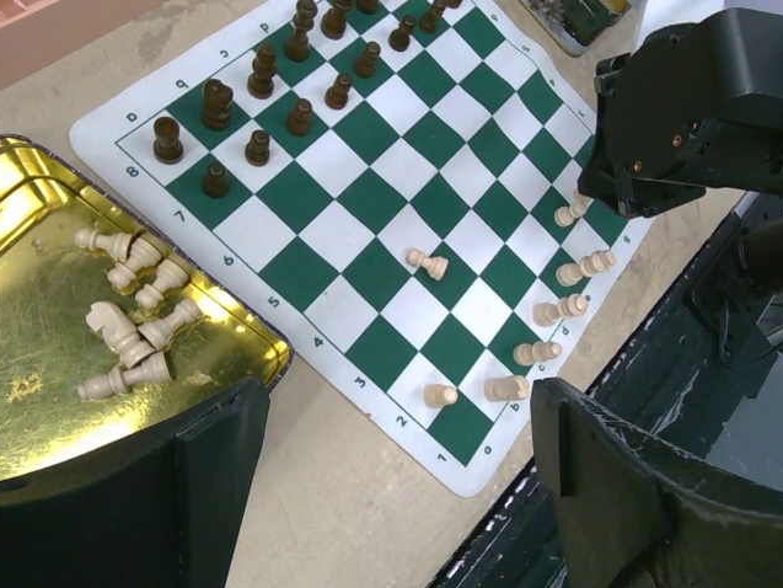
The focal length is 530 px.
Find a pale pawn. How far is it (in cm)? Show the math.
Position in the image: (112, 242)
Edge pixels: (73, 239), (128, 248)
Apparent span = √((128 − 73)² + (248 − 239)²) = 56 px
Physical span ≈ 3.0 cm
Distance from the camera = focal length × physical span ÷ apparent span = 530 × 3.0 ÷ 56 = 28.4 cm
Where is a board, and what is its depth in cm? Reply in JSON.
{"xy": [434, 169], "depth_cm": 39.0}
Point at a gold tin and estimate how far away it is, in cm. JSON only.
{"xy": [3, 283], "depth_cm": 27.0}
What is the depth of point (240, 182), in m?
0.332
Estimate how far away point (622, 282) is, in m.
0.446
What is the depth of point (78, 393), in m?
0.272
